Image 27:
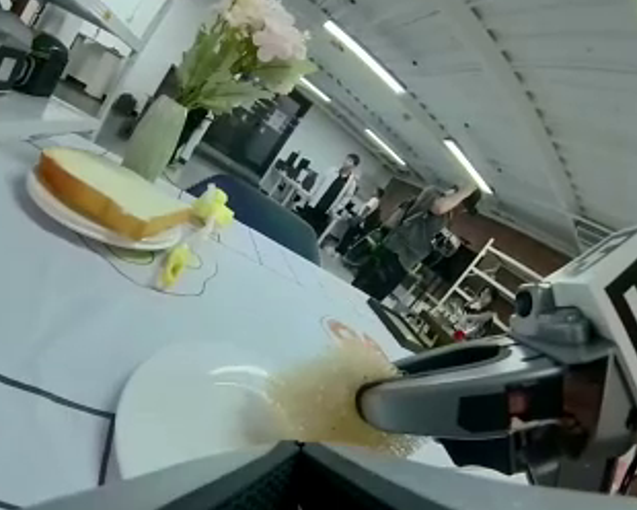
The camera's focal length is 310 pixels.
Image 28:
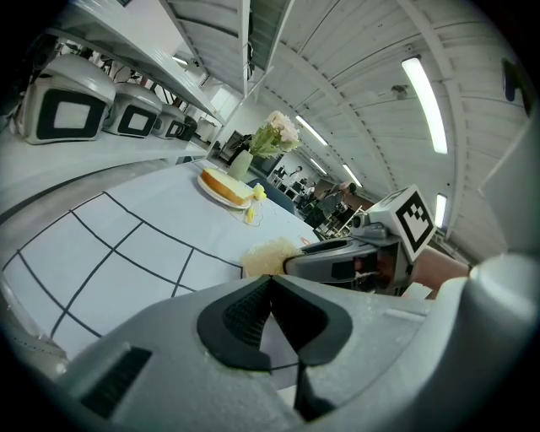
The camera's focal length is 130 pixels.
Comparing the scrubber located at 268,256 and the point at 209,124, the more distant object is the point at 209,124.
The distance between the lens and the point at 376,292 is 0.12 meters.
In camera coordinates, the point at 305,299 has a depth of 0.07 meters.
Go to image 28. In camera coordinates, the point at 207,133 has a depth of 3.73 meters.
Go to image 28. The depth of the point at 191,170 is 0.31 meters.
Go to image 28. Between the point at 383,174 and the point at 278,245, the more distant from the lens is the point at 383,174.
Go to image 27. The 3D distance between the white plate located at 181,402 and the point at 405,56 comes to 4.23 meters.
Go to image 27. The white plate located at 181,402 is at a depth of 0.14 meters.
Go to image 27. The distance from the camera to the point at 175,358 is 0.16 meters.
